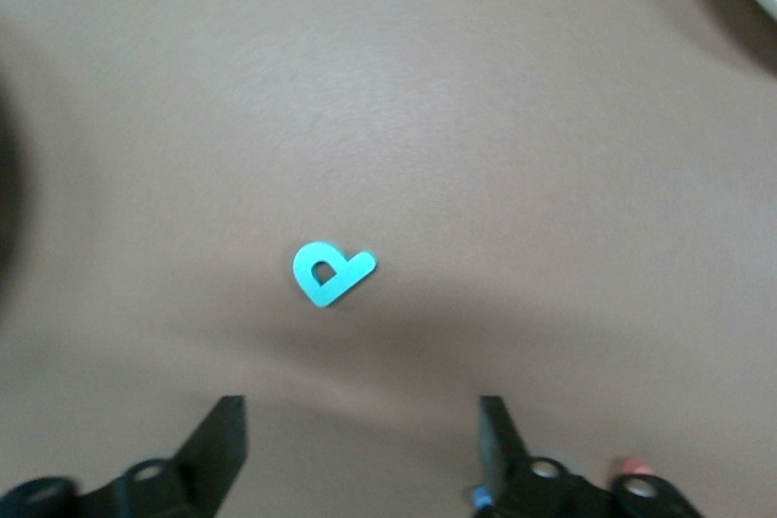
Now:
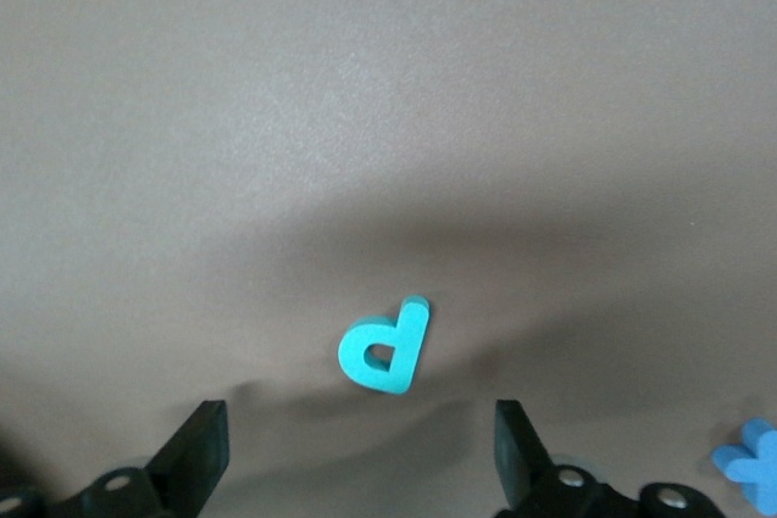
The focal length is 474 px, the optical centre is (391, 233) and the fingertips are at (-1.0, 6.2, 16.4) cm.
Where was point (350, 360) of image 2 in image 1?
[301, 262]
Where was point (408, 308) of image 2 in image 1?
[363, 256]
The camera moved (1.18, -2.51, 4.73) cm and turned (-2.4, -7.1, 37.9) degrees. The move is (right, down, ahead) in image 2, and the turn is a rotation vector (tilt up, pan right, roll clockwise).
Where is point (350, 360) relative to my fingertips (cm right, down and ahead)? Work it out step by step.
Same point in image 1: (301, 262)
Lens distortion: small
With the camera's turn undone = (301, 262) rotated by (2.4, 7.1, -37.9) degrees = (387, 273)
Shift in y = 273 − 360 = -87 px
Pixels from centre = 273 − 233 = 40 px
Depth = (focal length × move down − pixels from centre × move ahead) / shift = (474 × (-2.51) − 40 × 4.73) / (-87) = (-1189.74 − 189.2) / (-87) = -1378.94 / (-87) = 15.8 cm
Right of the camera = (x − centre x) × depth / focal length = (350 − 391) × 15.8 / 474 = -1.4 cm
Down from the camera = (y − centre y) × depth / focal length = (360 − 233) × 15.8 / 474 = 4.2 cm
Offset = (right, down, depth) − fingertips = (-1.4, 4.2, 15.8) − (-1.0, 6.2, 16.4) = (-0.4, -2.0, -0.6) cm
Between the fingers? no
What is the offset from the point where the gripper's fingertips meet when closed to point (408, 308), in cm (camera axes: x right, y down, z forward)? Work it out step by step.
Same point in image 1: (363, 256)
Lens distortion: small
With the camera's turn undone = (363, 256) rotated by (2.4, 7.1, -37.9) degrees = (431, 231)
Shift in y = 231 − 308 = -77 px
Pixels from centre = 231 − 233 = -2 px
Depth = (focal length × move down − pixels from centre × move ahead) / shift = (474 × (-2.51) − (-2) × 4.73) / (-77) = (-1189.74 − (-9.46)) / (-77) = -1180.28 / (-77) = 15.3 cm
Right of the camera = (x − centre x) × depth / focal length = (408 − 391) × 15.3 / 474 = 0.5 cm
Down from the camera = (y − centre y) × depth / focal length = (308 − 233) × 15.3 / 474 = 2.4 cm
Offset = (right, down, depth) − fingertips = (0.5, 2.4, 15.3) − (-1.0, 6.2, 16.4) = (1.5, -3.8, -1.1) cm
Between the fingers? no
